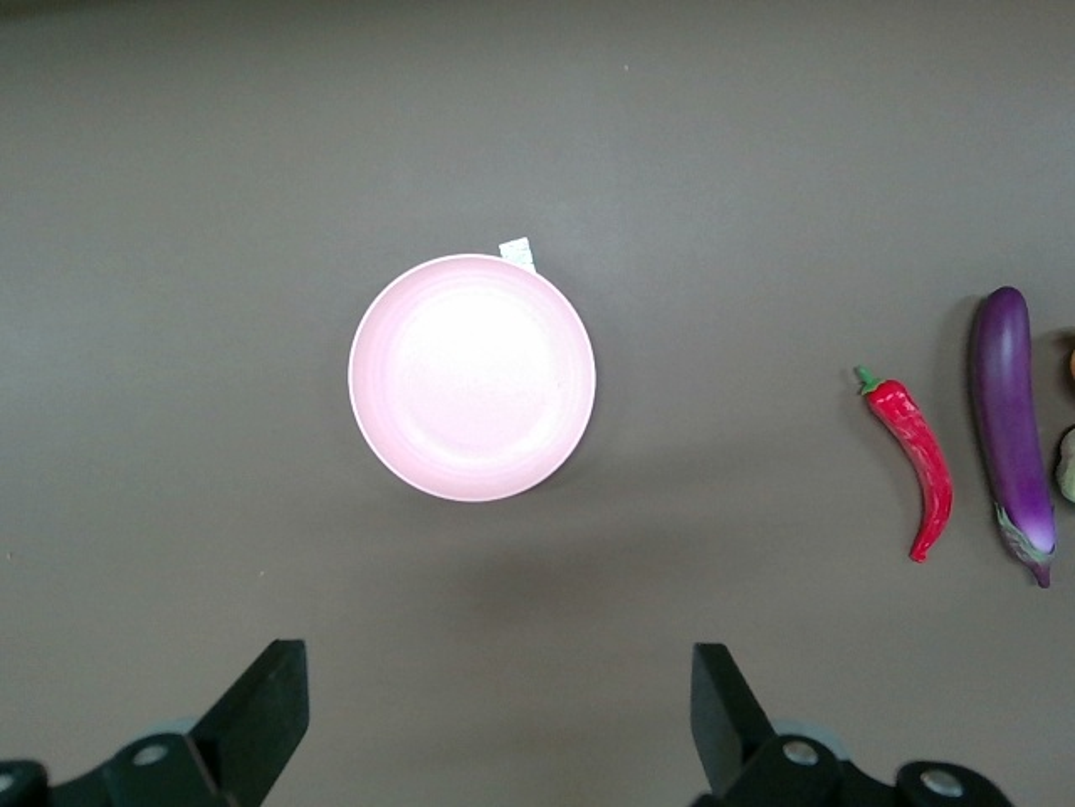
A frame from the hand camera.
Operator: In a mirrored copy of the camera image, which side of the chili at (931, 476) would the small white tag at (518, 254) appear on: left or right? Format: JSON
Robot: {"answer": "right"}
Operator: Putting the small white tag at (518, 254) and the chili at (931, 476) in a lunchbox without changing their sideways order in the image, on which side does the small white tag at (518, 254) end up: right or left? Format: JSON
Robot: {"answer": "left"}
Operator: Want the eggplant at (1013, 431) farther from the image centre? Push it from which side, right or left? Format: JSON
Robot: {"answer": "left"}
